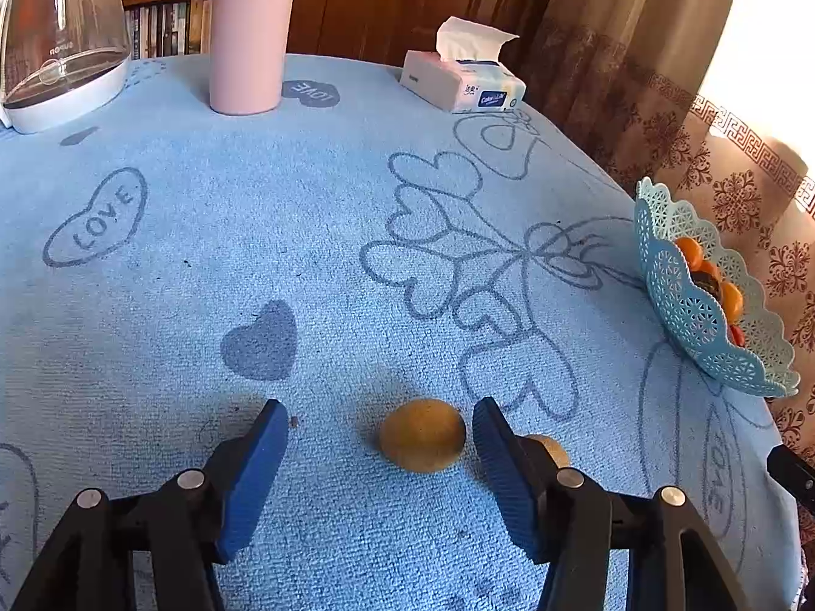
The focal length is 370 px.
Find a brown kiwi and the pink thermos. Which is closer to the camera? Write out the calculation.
Brown kiwi: at (422, 435), depth: about 10.9 cm
Pink thermos: at (252, 19), depth: about 19.8 cm
Depths: 10.9 < 19.8
Closer to the camera: brown kiwi
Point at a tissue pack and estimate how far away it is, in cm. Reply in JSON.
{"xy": [463, 76], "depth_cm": 31.5}
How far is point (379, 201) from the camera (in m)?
0.210
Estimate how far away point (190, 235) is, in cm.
16.4
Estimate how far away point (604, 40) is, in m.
0.593
